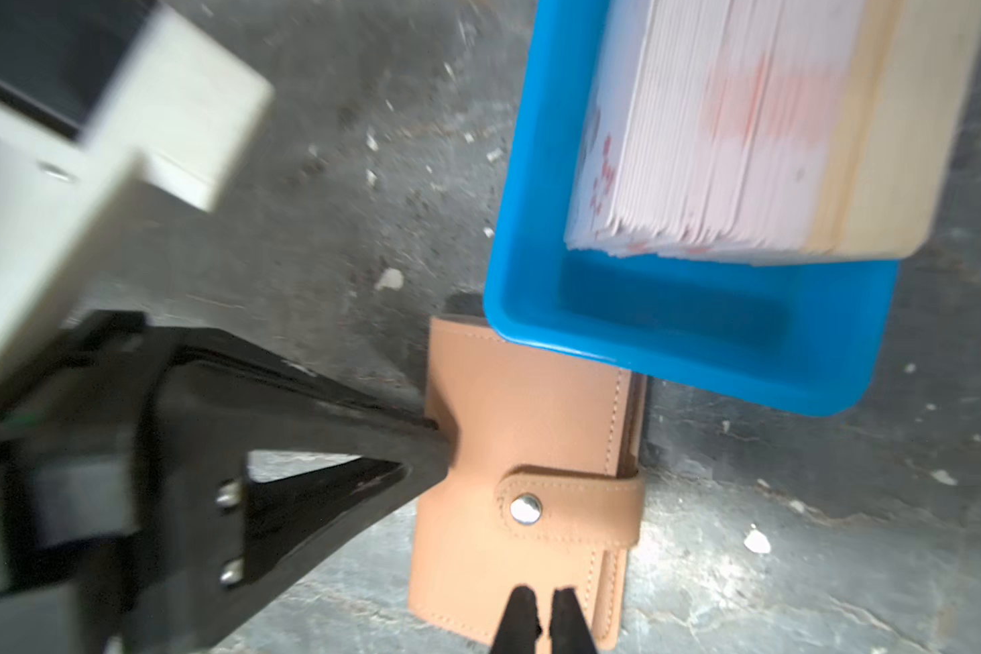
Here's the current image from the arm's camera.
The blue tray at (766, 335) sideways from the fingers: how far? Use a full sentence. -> I need to move sideways to line up with the blue tray, and the move is 6.9 cm right.
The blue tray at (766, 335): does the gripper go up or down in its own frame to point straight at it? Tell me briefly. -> Shift up.
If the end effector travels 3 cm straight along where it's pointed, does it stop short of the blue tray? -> Yep
